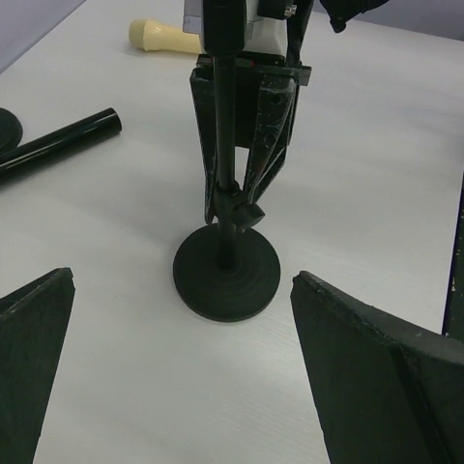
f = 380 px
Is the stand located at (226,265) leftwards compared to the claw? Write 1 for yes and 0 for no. 0
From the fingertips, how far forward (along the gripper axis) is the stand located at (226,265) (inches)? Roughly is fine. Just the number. 6
